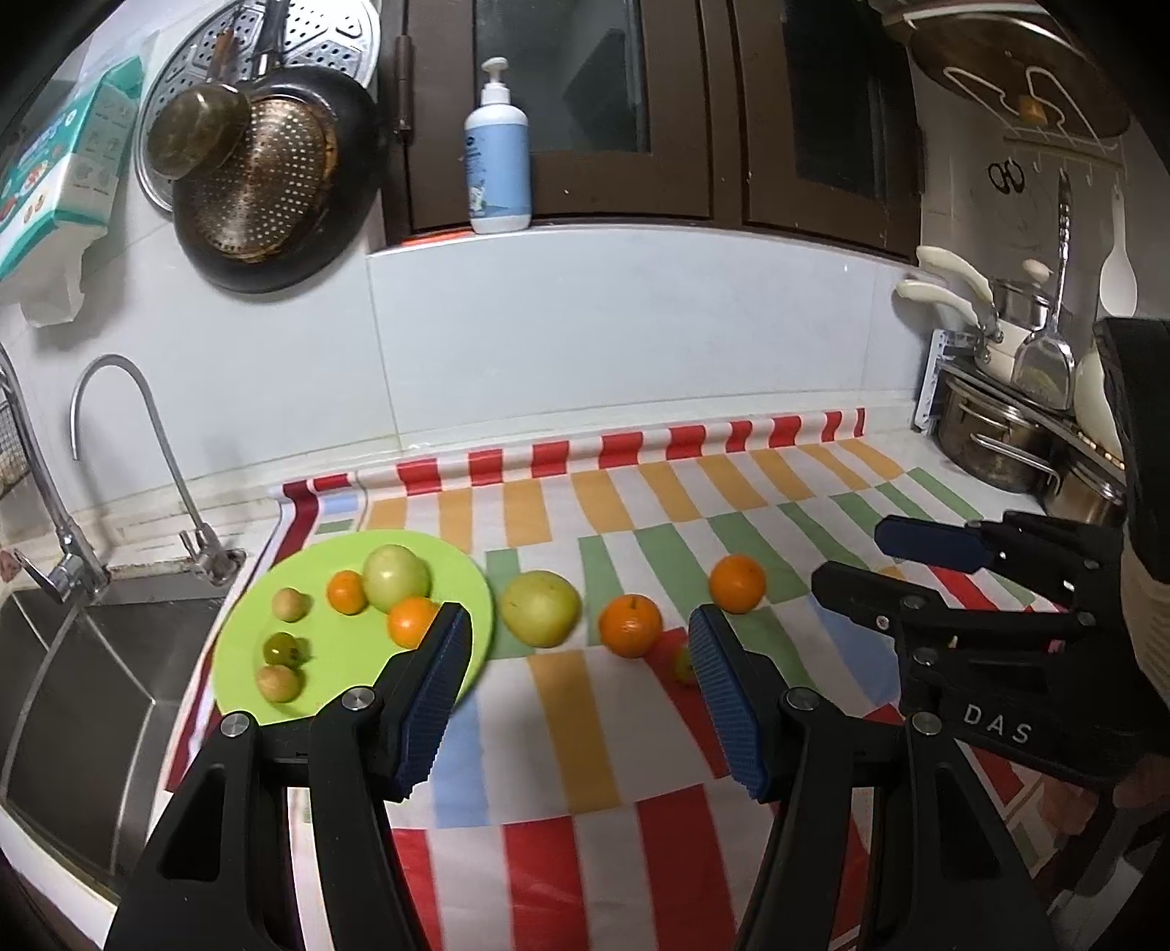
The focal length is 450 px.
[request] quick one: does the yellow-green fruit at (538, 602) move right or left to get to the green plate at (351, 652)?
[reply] left
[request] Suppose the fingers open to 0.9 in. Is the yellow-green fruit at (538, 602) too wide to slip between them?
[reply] yes
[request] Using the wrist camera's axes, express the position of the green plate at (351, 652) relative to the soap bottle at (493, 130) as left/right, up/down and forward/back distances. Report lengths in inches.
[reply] 3.2 in to the left; 17.2 in down; 1.1 in back
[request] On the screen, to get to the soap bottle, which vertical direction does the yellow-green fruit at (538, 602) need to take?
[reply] up
